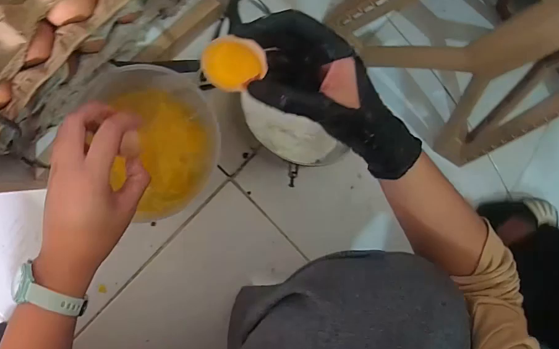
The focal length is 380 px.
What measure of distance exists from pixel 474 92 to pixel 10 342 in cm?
59.3

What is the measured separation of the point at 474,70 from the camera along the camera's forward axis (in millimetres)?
435

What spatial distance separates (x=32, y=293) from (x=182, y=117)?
289 mm

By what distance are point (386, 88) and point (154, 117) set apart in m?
0.385

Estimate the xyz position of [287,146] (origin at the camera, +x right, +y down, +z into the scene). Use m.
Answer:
(0.012, -0.039, 0.529)

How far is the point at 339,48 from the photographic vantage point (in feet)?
0.865

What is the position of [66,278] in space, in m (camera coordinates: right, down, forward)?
(-0.150, 0.072, 0.233)

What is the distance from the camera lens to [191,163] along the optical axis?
17.71 inches

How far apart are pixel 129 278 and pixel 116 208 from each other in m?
0.276

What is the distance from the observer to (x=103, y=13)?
10.92 inches

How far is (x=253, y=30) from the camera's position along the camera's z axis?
25.9 cm

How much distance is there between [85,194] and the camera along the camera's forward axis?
0.775ft

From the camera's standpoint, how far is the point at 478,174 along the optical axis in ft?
2.177

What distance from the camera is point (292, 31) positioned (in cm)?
25.9

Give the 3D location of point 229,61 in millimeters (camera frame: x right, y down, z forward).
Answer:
(-30, -79, 258)

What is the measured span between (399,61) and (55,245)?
1.600ft

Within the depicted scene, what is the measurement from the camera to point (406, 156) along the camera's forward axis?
0.937 ft
